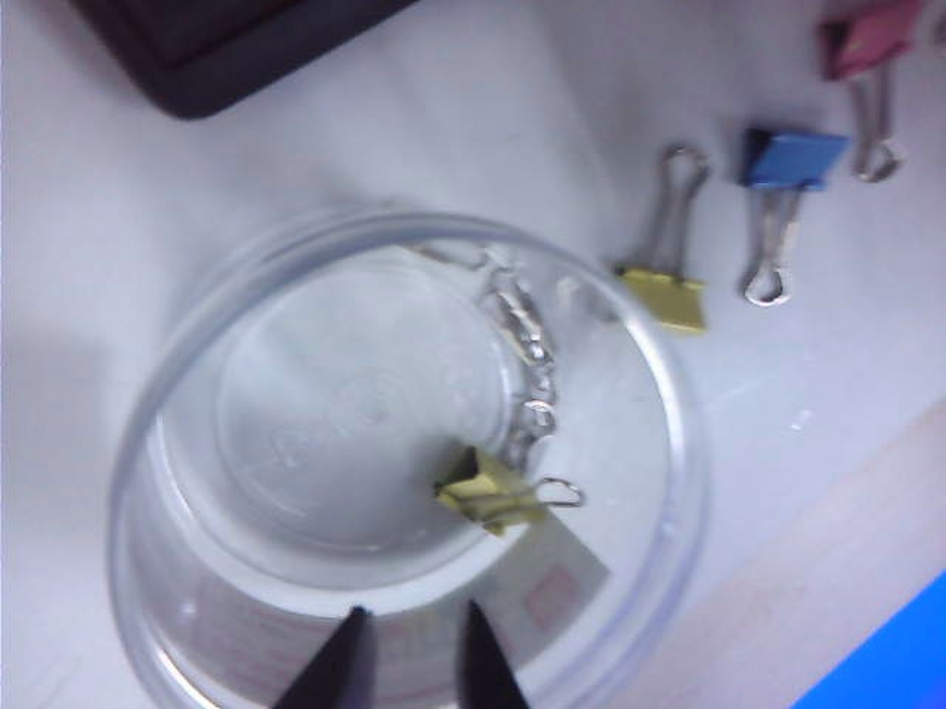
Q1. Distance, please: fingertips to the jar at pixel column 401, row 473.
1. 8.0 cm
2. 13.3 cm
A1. 1.

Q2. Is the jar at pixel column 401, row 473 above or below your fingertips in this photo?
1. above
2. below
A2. 1.

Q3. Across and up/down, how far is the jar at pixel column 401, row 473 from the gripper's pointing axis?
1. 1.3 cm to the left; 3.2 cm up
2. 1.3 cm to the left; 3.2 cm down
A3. 2.

